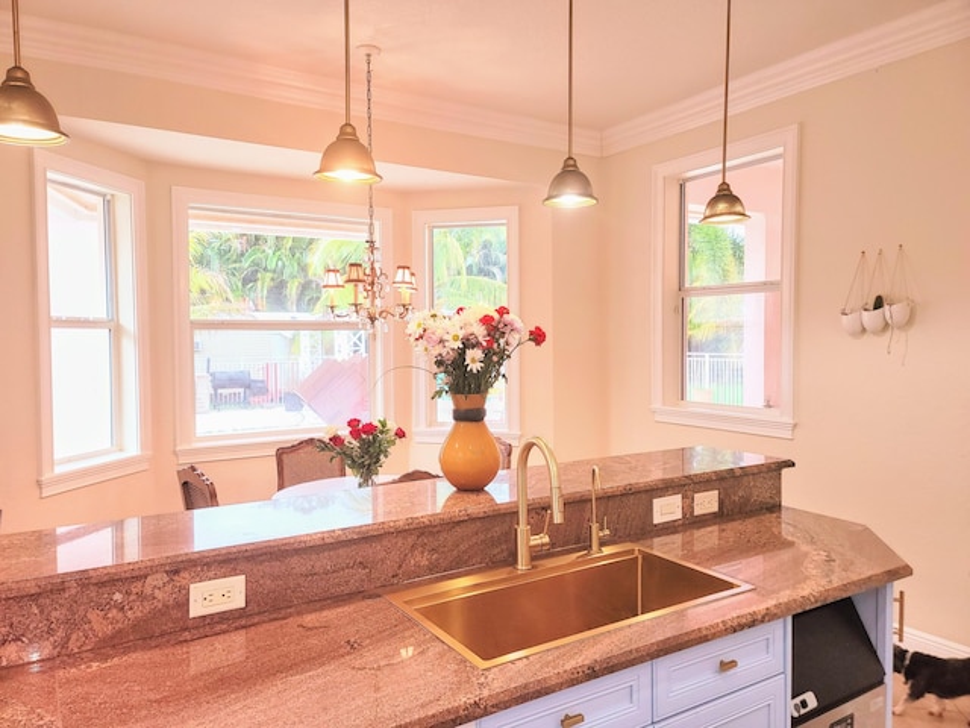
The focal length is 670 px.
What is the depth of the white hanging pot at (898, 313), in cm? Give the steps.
Opposite edges: (884, 314), (912, 314)
Real size: about 13.1 cm
Size in pixels = 912 - 884 = 28 px
Distance from the camera = focal length * real size / size in pixels = 670 * 13.1 / 28 = 313.5 cm
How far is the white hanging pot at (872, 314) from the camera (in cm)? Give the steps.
Opposite edges: (874, 296), (878, 334)
Real size: about 18.2 cm
Size in pixels = sqrt((878 - 874)^2 + (334 - 296)^2) = 38 px
Distance from the camera = focal length * real size / size in pixels = 670 * 18.2 / 38 = 320.9 cm
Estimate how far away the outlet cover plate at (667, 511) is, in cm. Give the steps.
Opposite edges: (667, 495), (667, 522)
Real size: about 8.7 cm
Size in pixels = 522 - 495 = 27 px
Distance from the camera = focal length * real size / size in pixels = 670 * 8.7 / 27 = 215.9 cm
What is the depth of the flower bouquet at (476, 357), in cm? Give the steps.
Opposite edges: (409, 339), (547, 336)
Real size: about 38.7 cm
Size in pixels = sqrt((547 - 409)^2 + (339 - 336)^2) = 138 px
Distance from the camera = focal length * real size / size in pixels = 670 * 38.7 / 138 = 187.9 cm
